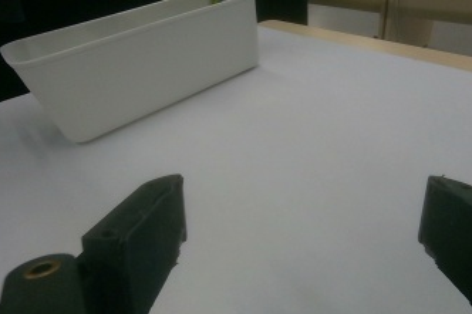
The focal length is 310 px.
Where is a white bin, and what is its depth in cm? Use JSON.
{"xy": [105, 68], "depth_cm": 31.3}
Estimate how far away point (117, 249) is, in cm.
6.3
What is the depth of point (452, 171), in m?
0.248
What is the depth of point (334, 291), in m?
0.183
